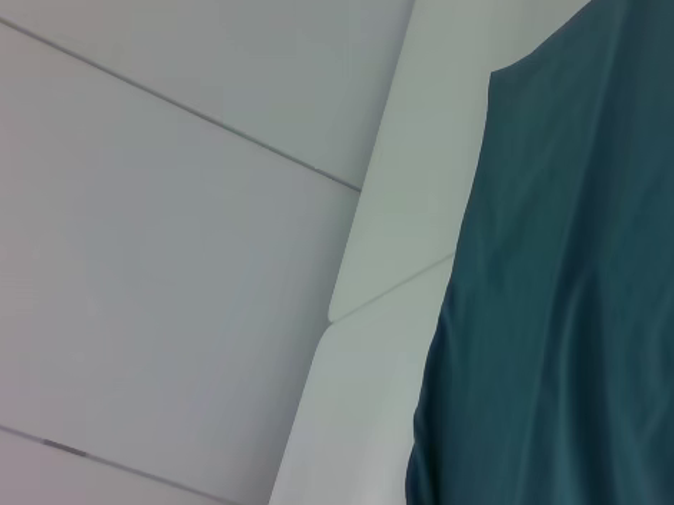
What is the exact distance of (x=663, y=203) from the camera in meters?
0.46

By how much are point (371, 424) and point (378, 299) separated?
14.4cm

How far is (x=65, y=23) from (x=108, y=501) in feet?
1.70

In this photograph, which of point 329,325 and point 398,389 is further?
point 329,325

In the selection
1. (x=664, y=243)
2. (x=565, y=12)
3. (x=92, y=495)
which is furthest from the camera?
(x=92, y=495)

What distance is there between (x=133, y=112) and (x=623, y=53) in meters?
0.59

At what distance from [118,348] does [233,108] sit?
309mm

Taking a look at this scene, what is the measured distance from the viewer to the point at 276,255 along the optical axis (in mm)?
1015

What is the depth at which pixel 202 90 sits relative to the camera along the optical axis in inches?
40.12

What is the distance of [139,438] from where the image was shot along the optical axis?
927mm

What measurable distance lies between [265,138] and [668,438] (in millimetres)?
723

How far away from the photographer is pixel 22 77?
0.95 m

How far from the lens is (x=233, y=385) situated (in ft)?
3.18

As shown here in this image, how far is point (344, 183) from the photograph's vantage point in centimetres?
105.9

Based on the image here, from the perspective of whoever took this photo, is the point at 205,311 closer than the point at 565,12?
No

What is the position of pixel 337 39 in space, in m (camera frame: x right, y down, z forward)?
(0.000, -0.270, 1.096)

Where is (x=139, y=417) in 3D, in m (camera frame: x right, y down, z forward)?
(-0.208, 0.174, 0.930)

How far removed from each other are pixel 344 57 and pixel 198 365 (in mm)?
425

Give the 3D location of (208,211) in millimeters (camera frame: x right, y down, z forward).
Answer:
(-147, -48, 996)

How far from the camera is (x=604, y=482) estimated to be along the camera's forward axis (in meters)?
0.42

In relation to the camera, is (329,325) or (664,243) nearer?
(664,243)

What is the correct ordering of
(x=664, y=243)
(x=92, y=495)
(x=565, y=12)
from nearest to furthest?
(x=664, y=243), (x=565, y=12), (x=92, y=495)

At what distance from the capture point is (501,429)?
0.52 m
